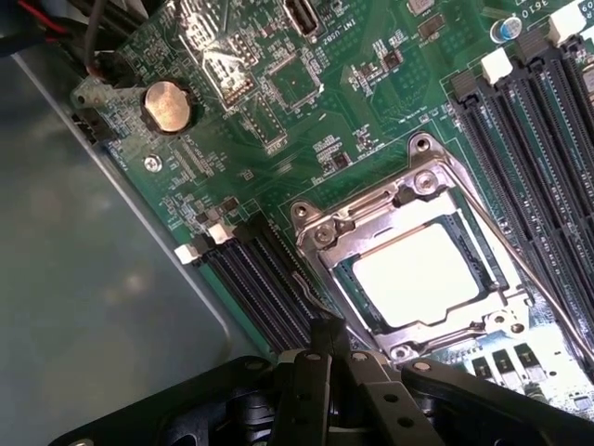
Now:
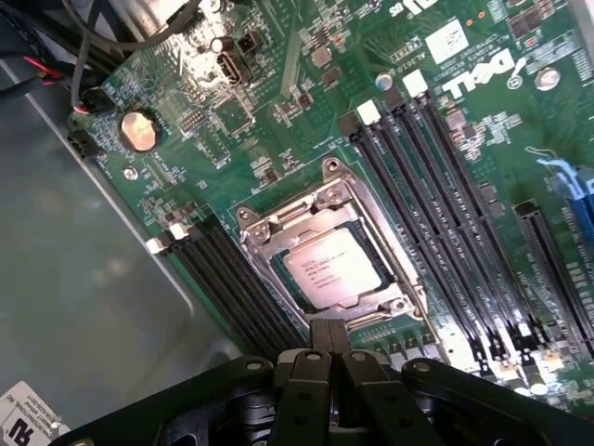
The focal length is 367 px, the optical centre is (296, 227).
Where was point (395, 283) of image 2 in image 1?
[496, 292]
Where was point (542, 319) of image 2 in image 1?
out of view
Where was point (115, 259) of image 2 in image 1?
[133, 272]
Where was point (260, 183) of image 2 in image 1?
[324, 170]
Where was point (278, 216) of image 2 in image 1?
[350, 212]
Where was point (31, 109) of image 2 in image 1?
[23, 78]
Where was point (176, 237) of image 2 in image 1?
[216, 241]
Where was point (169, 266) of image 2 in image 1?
[199, 280]
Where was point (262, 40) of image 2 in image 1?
out of view
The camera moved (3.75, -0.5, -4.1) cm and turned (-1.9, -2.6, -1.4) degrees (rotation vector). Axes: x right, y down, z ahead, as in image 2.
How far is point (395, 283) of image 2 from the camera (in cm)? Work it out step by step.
Same point in image 1: (496, 292)
Lens distortion: small
With the camera's turn undone = (496, 292) rotated by (1.9, 2.6, 1.4) degrees = (515, 286)
Disparity in x = 515 - 395 = 120 px
Pixels from centre = 515 - 296 = 219 px
Depth = (focal length * move right - pixels from centre * move ahead) / disparity = (367 * 3.75 - 219 * (-4.1)) / 120 = (1376.25 - (-897.9)) / 120 = 2274.15 / 120 = 19.0 cm
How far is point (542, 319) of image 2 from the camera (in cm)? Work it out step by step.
Same point in image 1: out of view, so can't triangulate
Depth by eye: about 18.3 cm
